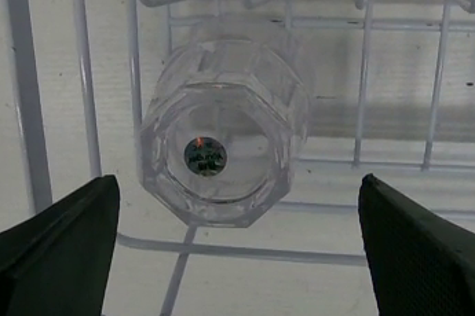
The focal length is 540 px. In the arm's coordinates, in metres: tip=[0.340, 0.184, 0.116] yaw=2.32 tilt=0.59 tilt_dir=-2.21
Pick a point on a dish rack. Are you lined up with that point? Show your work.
Dish rack: at (349, 150)
Where the gripper would land: (239, 155)
Offset right in the picture ≈ 0.040 m
Offset up in the picture ≈ -0.033 m
Picture right, in the arm's axes = (cos(yaw), sin(yaw)) = (cos(2.32), sin(2.32)) = (-0.681, 0.732)
Picture up, in the arm's axes = (-sin(yaw), cos(yaw)) = (-0.732, -0.681)
Move = offset right · picture right + offset up · picture up = 0.040 · (-0.681, 0.732) + (-0.033) · (-0.732, -0.681) = (-0.003, 0.052) m
Goal = tip + move = (0.340, 0.184) + (-0.003, 0.052) = (0.337, 0.236) m
Length of the move = √((-0.003)² + 0.052²) = 0.052 m
Lined up (within 0.02 m)? 0.052 ≥ 0.02, so no
